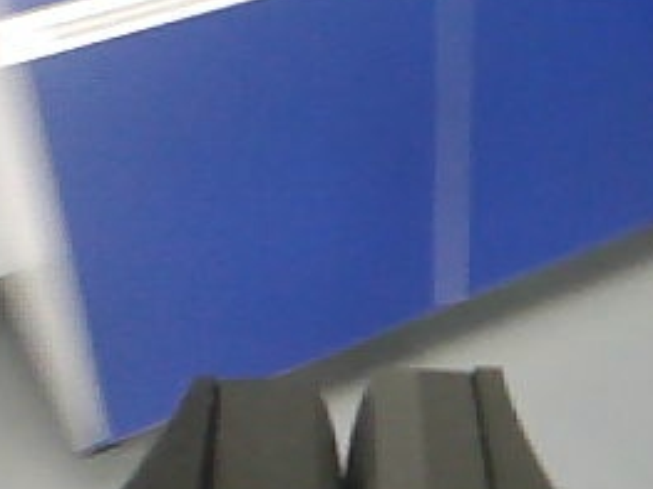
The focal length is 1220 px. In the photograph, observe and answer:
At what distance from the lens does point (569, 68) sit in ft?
3.63

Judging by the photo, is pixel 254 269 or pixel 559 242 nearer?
pixel 254 269

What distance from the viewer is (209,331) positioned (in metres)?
1.07

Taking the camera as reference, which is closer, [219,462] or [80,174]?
[219,462]

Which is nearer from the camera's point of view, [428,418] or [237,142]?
[428,418]

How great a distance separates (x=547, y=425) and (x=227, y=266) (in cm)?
40.1

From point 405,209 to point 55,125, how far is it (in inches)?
13.72

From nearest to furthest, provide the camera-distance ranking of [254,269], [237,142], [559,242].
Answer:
1. [237,142]
2. [254,269]
3. [559,242]

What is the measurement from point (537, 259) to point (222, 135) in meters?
0.42

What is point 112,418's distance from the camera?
1074mm

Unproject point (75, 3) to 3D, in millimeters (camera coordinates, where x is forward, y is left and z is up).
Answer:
(834, 172, 165)

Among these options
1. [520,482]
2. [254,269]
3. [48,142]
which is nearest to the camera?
[520,482]

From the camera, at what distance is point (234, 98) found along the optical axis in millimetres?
940

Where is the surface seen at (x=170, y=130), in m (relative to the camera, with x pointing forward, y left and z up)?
(0.928, 0.119, 0.087)

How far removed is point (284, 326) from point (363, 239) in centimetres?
10.6

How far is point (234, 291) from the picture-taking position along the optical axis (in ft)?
3.47

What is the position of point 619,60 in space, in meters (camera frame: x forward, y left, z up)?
(1.133, -0.274, 0.171)

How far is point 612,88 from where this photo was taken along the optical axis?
3.771ft

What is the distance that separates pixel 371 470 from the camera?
103 mm

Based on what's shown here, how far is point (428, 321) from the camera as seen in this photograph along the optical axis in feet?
4.43

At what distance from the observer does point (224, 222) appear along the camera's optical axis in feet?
3.30

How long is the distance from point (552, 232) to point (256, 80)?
416 millimetres

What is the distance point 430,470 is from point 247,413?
1.9 centimetres
